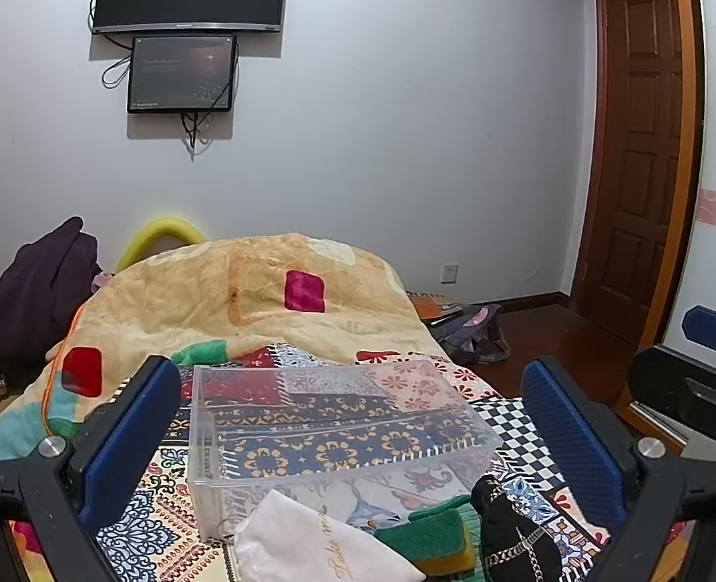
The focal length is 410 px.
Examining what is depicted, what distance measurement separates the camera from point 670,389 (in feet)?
0.30

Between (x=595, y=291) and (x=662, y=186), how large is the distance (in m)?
0.72

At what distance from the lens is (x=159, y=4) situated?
1062mm

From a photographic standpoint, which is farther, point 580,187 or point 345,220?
point 580,187

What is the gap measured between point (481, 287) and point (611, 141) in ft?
3.57

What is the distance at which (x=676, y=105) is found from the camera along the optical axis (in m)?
1.34

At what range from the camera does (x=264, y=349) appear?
24.74 inches

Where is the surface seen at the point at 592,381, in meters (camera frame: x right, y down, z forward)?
(1.015, 0.418, 1.553)

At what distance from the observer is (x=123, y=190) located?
4.410 feet

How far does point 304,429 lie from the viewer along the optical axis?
1.403 ft

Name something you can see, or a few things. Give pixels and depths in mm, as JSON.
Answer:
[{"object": "green-yellow sponge", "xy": [433, 537], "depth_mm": 229}, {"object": "patterned cloth", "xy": [138, 539], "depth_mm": 249}]

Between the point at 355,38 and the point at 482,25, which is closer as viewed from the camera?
the point at 355,38

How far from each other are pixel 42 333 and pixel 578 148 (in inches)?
98.31

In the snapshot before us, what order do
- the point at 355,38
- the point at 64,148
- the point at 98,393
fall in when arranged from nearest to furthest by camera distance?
1. the point at 98,393
2. the point at 64,148
3. the point at 355,38

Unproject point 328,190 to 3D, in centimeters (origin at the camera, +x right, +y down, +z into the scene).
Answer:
(-11.8, -40.4, 162.4)

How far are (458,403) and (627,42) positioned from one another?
2.24 metres

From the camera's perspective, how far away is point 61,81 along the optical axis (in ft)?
3.58

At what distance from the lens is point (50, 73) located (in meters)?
1.06
